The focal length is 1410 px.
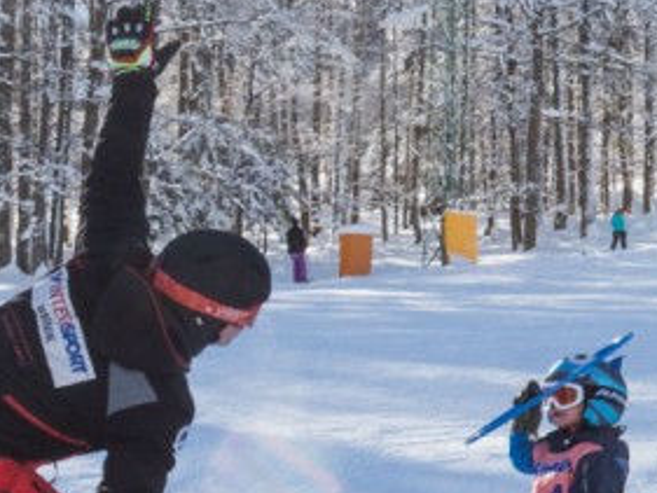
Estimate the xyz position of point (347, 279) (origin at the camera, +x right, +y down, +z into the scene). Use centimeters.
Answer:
(40, 47, 2092)

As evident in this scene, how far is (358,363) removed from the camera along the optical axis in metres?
11.2

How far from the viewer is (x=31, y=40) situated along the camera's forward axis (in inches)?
883

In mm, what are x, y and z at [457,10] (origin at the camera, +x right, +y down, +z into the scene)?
(2466, -4339, 25699)

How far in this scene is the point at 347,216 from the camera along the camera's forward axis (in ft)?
111

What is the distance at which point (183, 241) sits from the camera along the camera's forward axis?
10.9 feet

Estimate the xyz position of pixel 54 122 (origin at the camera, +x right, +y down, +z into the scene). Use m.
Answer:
(-4.09, -1.97, 23.06)

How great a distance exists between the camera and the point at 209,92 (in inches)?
1142

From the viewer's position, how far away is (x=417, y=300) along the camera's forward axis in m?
16.3

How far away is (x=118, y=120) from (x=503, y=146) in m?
34.7

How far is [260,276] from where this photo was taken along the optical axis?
11.0 ft

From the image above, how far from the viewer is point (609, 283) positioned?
1821cm

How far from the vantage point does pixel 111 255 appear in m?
3.47
